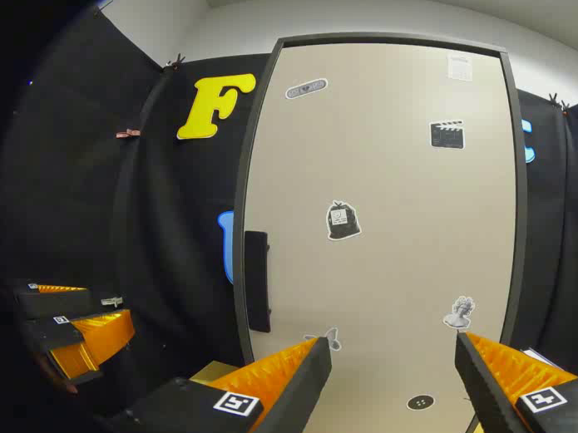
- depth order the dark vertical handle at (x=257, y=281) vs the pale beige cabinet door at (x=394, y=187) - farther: the dark vertical handle
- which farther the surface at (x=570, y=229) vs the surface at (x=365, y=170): the surface at (x=570, y=229)
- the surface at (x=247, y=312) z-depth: 35 cm
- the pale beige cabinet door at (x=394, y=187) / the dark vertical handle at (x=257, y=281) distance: 21 cm
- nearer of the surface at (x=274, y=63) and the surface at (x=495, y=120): the surface at (x=495, y=120)
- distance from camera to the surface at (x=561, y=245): 58 cm
